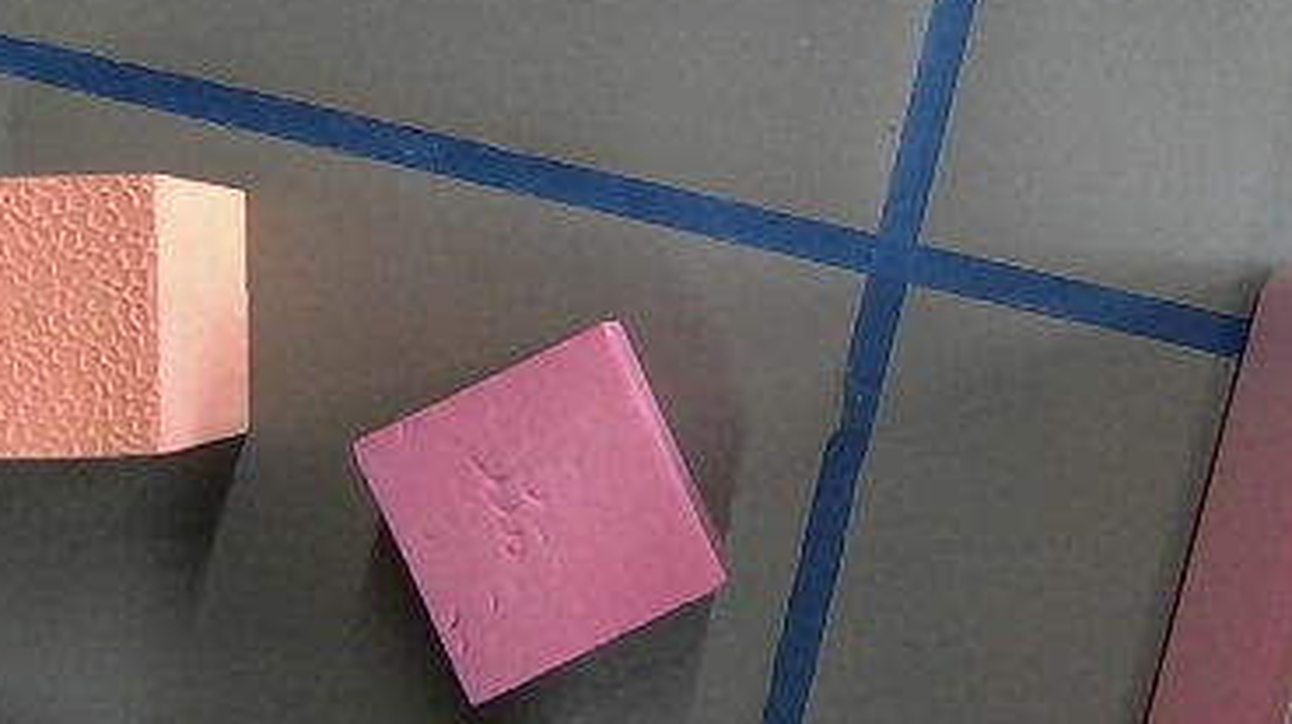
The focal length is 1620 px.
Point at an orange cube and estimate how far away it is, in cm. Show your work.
Pixel: (64, 309)
Opposite edges: (66, 176), (66, 456)
Span in pixels = 456 - 176 = 280 px
Real span ≈ 5.9 cm
Distance = focal length * real span / span in pixels = 1620 * 5.9 / 280 = 34.1 cm
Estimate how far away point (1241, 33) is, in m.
0.392
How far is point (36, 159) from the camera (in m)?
0.404
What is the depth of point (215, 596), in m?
0.402
